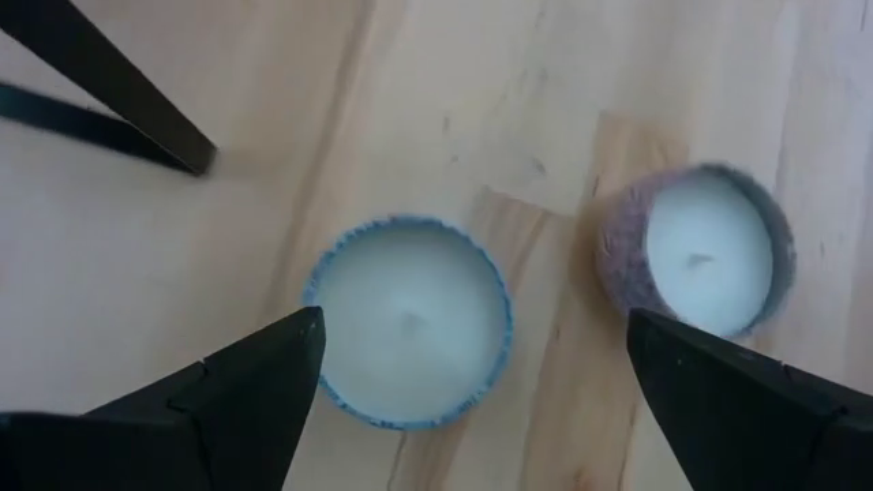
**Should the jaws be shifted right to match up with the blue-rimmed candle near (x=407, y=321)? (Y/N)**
N

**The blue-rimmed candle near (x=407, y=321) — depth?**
12.6 cm

